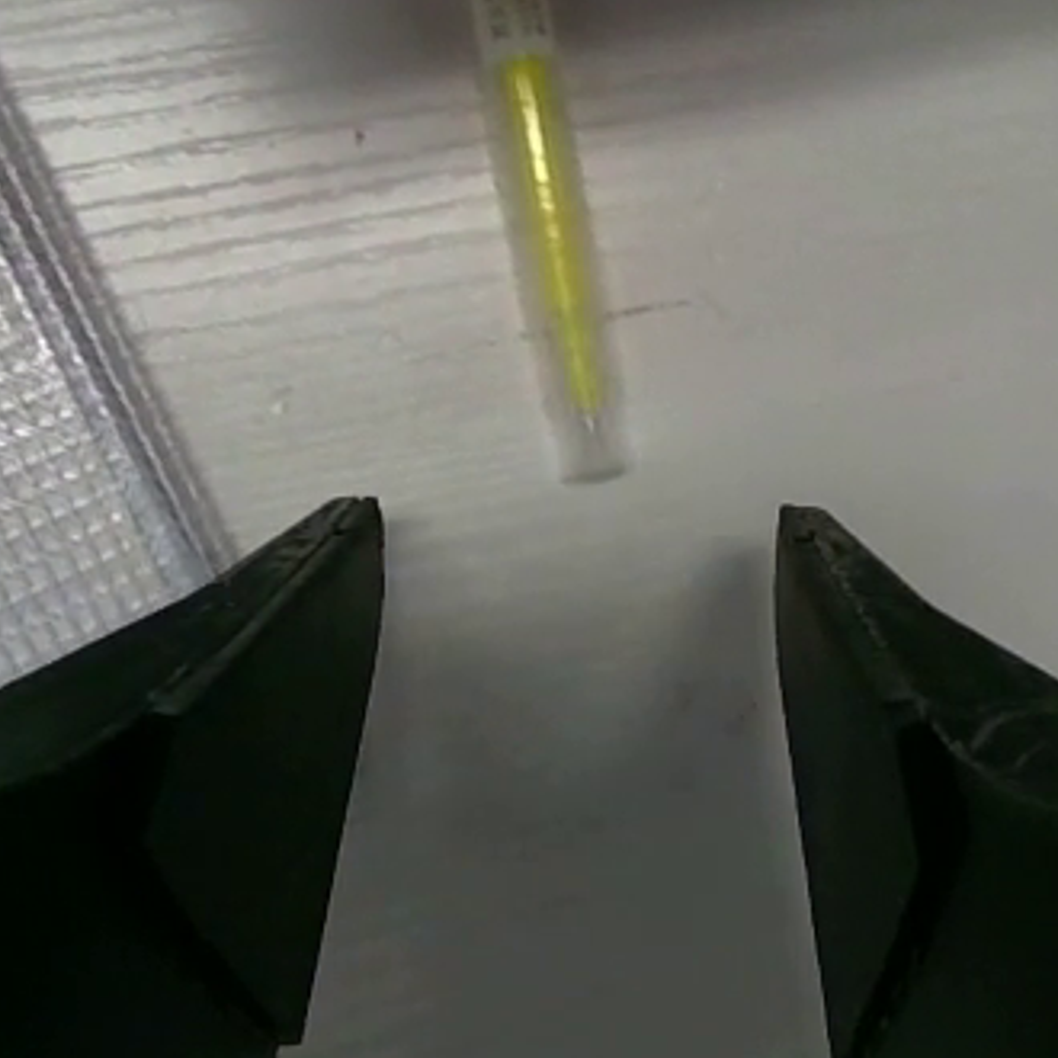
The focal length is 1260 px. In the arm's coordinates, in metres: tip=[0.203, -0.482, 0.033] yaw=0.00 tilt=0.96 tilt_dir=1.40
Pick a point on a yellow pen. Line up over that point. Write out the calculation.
Yellow pen: at (537, 171)
Where the gripper would land: (551, 528)
Error right in the picture ≈ -0.003 m
Error up in the picture ≈ 0.046 m
Picture right, in the arm's axes = (cos(yaw), sin(yaw)) = (cos(0.00), sin(0.00)) = (1.000, 0.000)
Picture up, in the arm's axes = (-sin(yaw), cos(yaw)) = (0.000, 1.000)
Move = error right × picture right + error up × picture up = -0.003 × (1.000, 0.000) + 0.046 × (0.000, 1.000) = (-0.003, 0.046) m
Target = tip + move = (0.203, -0.482) + (-0.003, 0.046) = (0.200, -0.436) m
Distance to move = √((-0.003)² + 0.046²) = 0.046 m
Lined up before moving (within 0.02 m)? 0.046 ≥ 0.02, so no
